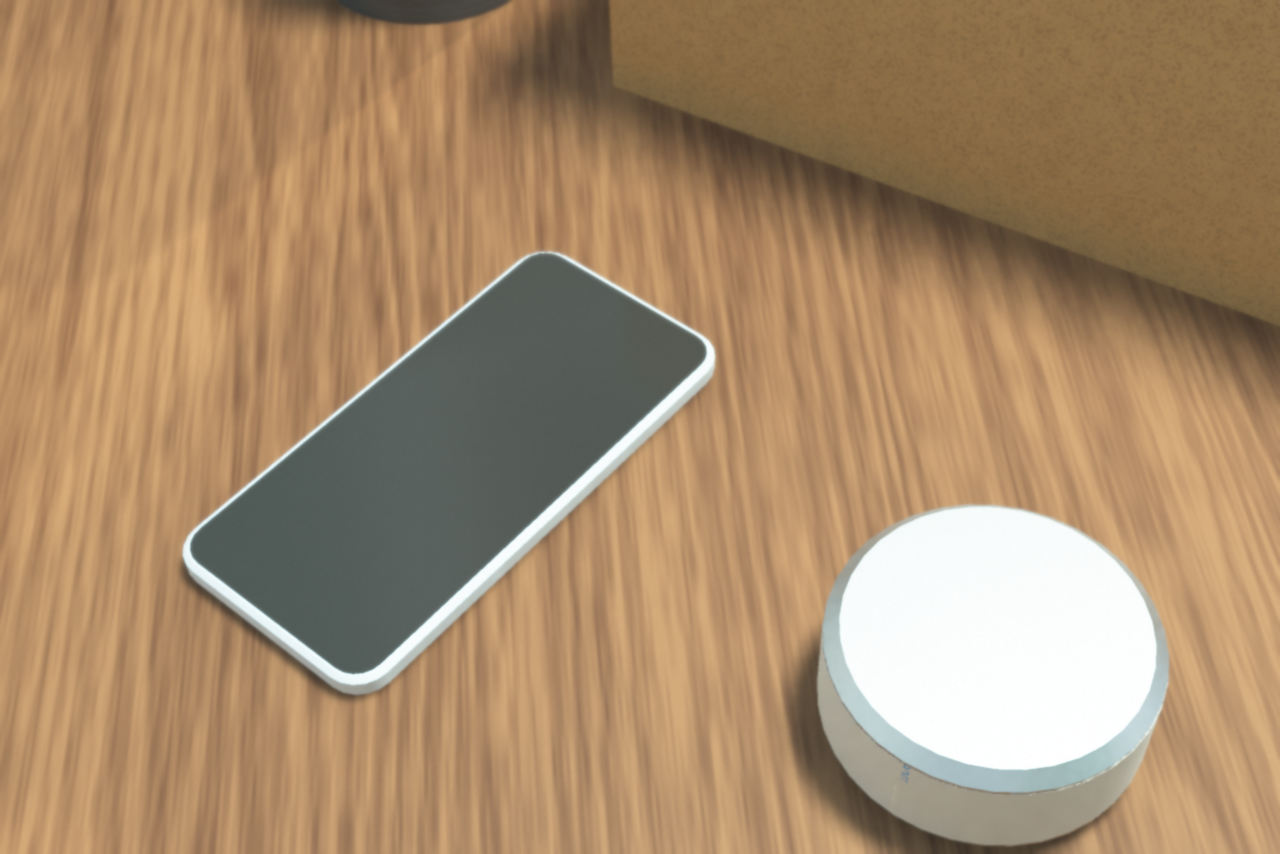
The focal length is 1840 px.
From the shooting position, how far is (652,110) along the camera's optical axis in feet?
2.090

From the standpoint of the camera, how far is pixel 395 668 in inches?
19.17

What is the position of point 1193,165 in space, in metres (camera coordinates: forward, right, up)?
(0.540, 0.162, 0.077)

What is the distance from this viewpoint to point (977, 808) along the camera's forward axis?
0.437 m

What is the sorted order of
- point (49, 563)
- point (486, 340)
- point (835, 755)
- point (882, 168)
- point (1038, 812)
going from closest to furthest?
point (1038, 812)
point (835, 755)
point (49, 563)
point (486, 340)
point (882, 168)

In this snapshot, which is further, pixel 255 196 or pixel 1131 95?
pixel 255 196

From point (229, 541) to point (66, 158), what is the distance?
7.43 inches

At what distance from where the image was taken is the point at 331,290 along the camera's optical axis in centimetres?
58.5

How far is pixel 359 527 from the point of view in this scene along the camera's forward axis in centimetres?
51.3

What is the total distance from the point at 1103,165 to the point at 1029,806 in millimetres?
214

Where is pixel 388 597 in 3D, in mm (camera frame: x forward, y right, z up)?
(498, -68, -46)

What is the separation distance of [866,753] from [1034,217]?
0.701 ft

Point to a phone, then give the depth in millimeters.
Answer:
[447,470], 526 millimeters

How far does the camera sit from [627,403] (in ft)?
1.772

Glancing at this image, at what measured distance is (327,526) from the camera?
1.685 feet

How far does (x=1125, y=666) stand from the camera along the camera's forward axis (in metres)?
0.447

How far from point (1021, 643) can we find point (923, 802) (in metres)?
0.046

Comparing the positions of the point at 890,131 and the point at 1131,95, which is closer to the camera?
the point at 1131,95
